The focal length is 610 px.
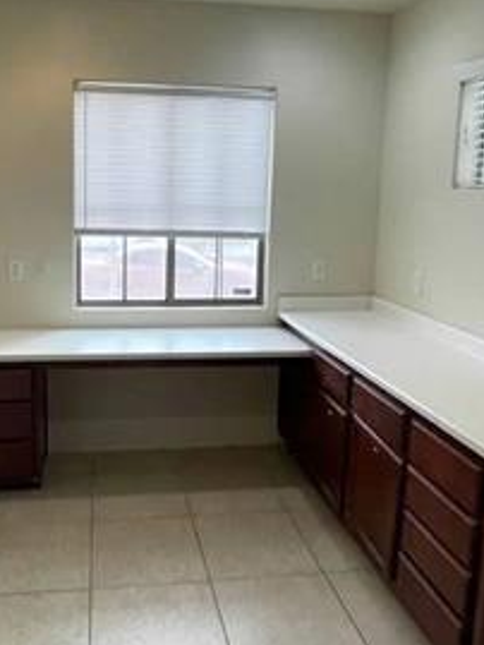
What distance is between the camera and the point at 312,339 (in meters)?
3.21

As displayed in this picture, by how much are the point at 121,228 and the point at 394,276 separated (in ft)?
5.32

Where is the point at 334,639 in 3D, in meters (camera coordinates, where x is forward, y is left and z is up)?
(2.33, -0.31, -1.12)

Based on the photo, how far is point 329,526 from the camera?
3.08 meters

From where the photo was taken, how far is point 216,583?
2.58 m

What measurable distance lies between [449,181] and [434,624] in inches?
77.5

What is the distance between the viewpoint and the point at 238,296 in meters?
3.77

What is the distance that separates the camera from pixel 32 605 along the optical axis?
7.65ft

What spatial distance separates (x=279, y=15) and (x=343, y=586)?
2.97 metres

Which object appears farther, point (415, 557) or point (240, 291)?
point (240, 291)

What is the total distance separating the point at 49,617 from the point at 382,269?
260 centimetres

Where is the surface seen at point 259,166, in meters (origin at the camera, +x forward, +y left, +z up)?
(3.63, -0.09, 0.95)

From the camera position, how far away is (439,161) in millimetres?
3178

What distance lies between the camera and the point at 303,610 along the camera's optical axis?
8.09 ft

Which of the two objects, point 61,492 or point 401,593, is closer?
point 401,593

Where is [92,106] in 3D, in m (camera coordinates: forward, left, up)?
(3.27, 0.86, 1.24)

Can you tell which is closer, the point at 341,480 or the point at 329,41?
the point at 341,480

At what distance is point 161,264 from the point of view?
142 inches

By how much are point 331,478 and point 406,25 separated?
251 centimetres

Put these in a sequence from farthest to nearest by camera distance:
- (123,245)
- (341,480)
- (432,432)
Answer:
(123,245) > (341,480) > (432,432)

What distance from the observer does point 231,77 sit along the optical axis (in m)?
3.42

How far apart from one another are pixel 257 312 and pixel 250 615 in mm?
1788

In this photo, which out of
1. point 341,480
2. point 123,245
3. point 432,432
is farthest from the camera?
point 123,245
